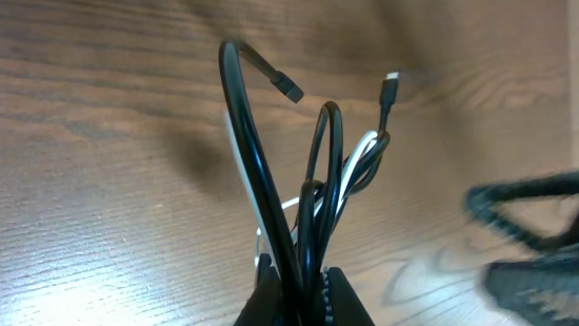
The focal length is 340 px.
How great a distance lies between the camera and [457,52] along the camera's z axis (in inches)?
18.02

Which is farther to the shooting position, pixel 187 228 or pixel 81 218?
pixel 187 228

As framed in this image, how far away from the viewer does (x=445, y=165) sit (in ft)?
1.469

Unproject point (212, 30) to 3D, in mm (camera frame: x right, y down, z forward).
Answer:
(-62, -107, 280)

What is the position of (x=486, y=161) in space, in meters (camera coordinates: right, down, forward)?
(0.300, -0.002, 0.502)

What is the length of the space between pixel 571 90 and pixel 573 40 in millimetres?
98

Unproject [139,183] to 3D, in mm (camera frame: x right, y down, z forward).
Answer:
(-109, 15, 254)

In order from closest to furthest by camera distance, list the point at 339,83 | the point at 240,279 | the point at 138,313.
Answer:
1. the point at 138,313
2. the point at 240,279
3. the point at 339,83

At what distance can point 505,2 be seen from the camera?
0.524 m

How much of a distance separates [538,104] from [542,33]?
132 mm

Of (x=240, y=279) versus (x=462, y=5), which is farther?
(x=462, y=5)

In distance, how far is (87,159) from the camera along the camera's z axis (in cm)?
23.7

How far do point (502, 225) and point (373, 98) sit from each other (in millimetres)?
213

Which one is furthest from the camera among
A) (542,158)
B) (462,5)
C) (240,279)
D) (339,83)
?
(542,158)

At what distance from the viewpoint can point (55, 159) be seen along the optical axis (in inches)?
8.95

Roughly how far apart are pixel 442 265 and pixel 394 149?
183 mm

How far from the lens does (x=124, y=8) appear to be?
24.7cm

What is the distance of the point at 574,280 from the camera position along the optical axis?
121mm

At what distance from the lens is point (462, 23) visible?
0.462 m

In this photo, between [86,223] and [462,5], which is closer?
[86,223]

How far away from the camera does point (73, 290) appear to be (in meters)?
0.234

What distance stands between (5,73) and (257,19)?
18.2 centimetres

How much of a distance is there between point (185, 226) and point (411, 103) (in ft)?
0.959
